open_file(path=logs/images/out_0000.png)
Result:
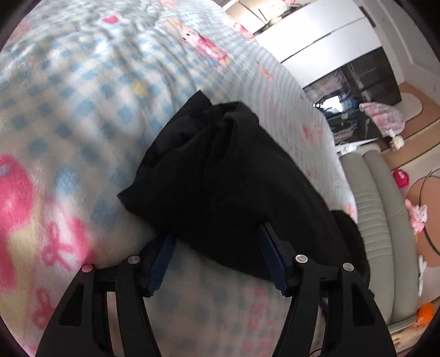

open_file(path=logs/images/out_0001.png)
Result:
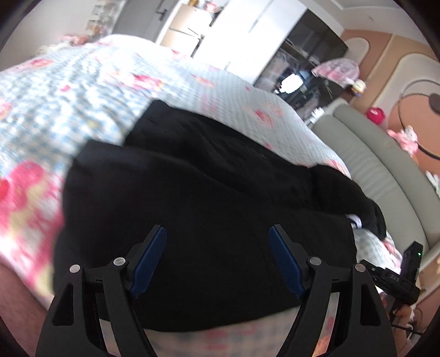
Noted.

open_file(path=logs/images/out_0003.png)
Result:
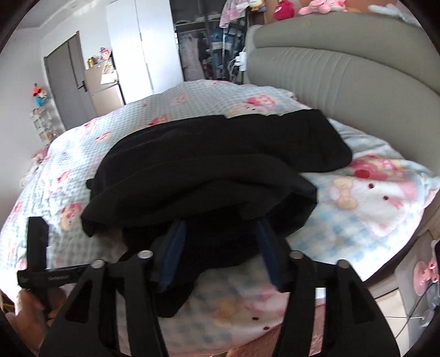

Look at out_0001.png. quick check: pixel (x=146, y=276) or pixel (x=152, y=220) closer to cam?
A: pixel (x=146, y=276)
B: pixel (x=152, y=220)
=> A
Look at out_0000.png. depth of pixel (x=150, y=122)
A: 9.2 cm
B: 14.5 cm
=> B
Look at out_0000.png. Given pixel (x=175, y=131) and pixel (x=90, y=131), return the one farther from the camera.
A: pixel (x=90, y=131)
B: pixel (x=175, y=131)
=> B
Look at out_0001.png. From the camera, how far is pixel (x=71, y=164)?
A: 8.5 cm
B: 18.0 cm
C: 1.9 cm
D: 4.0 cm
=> B
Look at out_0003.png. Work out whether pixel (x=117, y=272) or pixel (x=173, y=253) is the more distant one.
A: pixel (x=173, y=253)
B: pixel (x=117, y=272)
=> A
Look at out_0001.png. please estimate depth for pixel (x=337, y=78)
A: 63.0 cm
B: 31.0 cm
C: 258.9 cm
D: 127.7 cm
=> D
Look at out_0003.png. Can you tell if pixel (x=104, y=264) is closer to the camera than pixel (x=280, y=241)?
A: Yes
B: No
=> A
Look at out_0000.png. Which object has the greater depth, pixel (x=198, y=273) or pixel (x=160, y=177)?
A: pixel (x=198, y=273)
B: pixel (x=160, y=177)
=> A
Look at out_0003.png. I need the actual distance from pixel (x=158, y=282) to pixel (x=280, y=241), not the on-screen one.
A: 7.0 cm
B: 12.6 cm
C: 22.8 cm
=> A
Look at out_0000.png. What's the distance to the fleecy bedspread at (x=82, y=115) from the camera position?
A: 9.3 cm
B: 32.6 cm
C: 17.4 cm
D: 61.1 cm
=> A
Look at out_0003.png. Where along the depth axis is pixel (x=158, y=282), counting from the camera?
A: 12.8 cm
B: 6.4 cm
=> B
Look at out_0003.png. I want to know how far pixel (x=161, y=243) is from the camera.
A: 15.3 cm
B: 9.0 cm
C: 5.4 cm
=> B
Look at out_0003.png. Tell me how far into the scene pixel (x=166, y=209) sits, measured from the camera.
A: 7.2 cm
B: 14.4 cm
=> B
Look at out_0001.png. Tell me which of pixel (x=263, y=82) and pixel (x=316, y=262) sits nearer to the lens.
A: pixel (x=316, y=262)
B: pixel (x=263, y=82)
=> A
